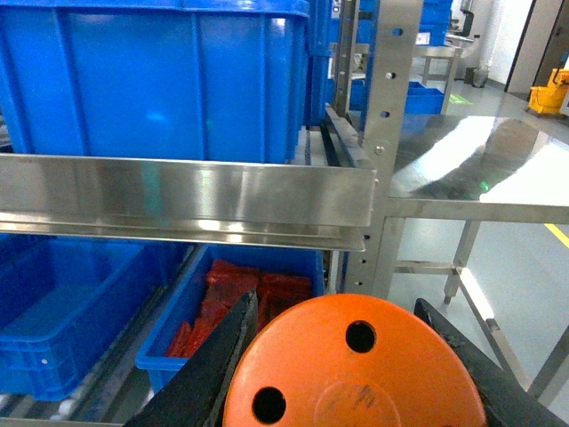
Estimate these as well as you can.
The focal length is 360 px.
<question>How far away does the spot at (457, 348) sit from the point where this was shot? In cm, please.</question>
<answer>About 7.0 centimeters</answer>
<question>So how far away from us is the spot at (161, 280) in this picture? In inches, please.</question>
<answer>About 45.1 inches</answer>
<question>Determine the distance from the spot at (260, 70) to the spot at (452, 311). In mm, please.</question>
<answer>About 1456 millimeters</answer>
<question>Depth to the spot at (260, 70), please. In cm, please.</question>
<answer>About 35.0 centimeters</answer>
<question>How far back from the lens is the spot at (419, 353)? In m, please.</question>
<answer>About 0.066 meters</answer>
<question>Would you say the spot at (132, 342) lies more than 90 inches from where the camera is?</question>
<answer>No</answer>
